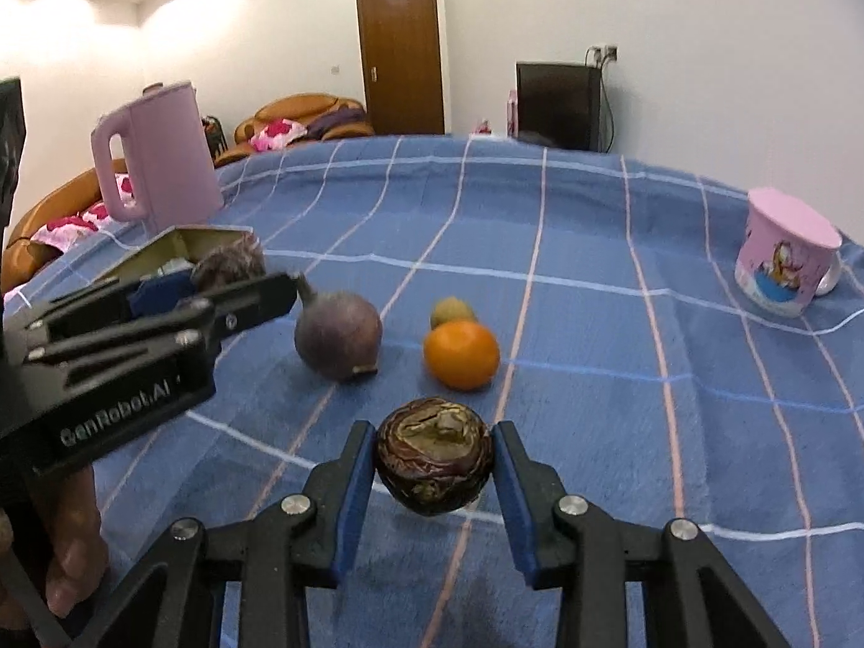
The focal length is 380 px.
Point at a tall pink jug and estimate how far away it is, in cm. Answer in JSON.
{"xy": [169, 162], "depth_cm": 39.5}
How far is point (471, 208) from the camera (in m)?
0.38
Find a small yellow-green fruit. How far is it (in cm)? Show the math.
Pixel: (451, 307)
Edge pixels: (431, 315), (470, 307)
Size in the image = sqrt((470 - 431)^2 + (315 - 307)^2) = 40 px
Real size ≈ 2.3 cm
Distance = focal length * real size / size in the image = 380 * 2.3 / 40 = 21.8 cm
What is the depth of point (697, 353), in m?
0.20
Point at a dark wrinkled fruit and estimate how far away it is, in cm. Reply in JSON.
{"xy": [434, 453], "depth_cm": 10.5}
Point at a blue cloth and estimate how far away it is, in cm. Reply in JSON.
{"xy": [638, 361], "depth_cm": 19.7}
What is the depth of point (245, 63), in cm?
304.1
